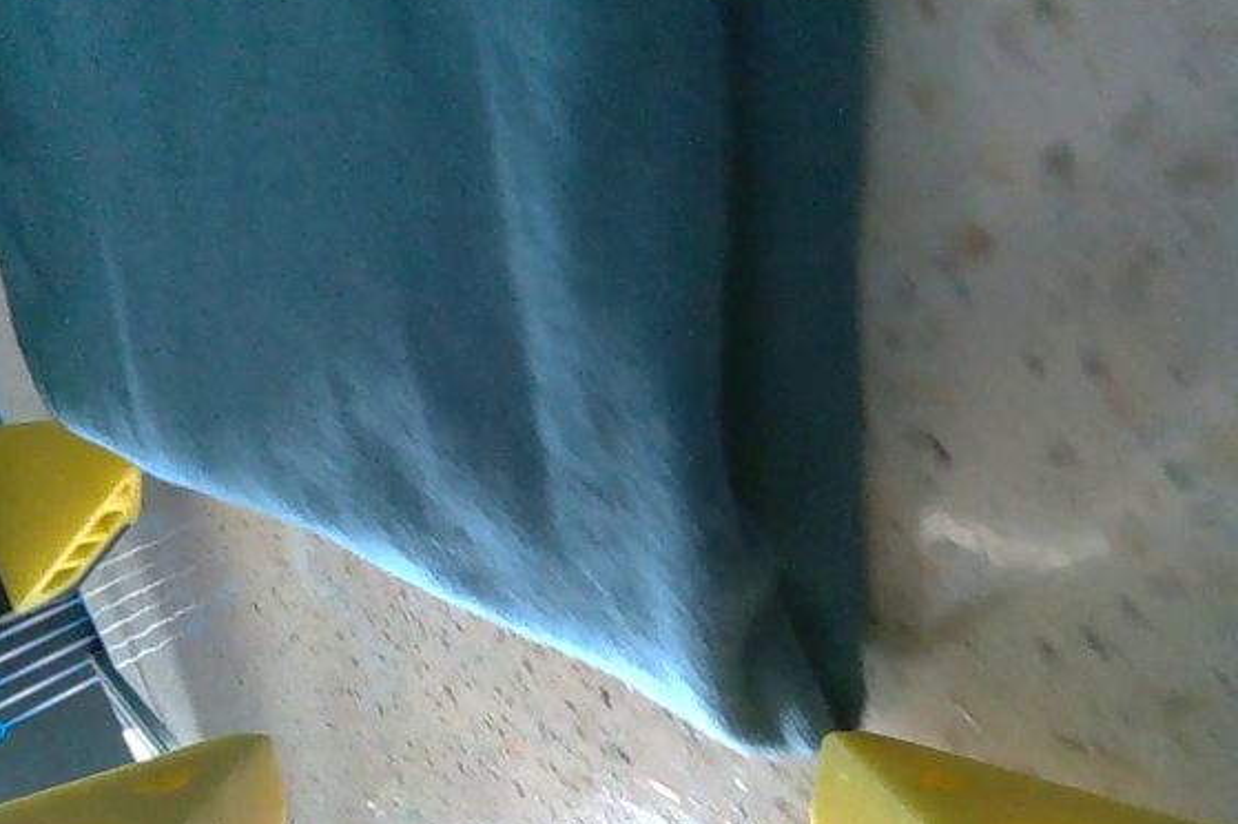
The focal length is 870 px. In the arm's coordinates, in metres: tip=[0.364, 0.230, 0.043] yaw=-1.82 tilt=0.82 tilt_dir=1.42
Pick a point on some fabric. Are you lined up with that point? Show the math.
Fabric: pixel (428, 235)
Going straight down, the gripper lands at: (667, 680)
Offset right in the image: about -0.043 m
Offset up in the image: about 0.046 m
Image right, in the arm's axes = (cos(yaw), sin(yaw)) = (cos(-1.82), sin(-1.82)) = (-0.247, -0.969)
Image up, in the arm's axes = (-sin(yaw), cos(yaw)) = (0.969, -0.247)
Move = offset right * image right + offset up * image up = -0.043 * (-0.247, -0.969) + 0.046 * (0.969, -0.247) = (0.055, 0.030) m
Target = tip + move = (0.364, 0.230) + (0.055, 0.030) = (0.419, 0.260) m
Length of the move = sqrt(0.055^2 + 0.030^2) = 0.063 m
Lined up (within 0.02 m)? 0.063 >= 0.02, so no
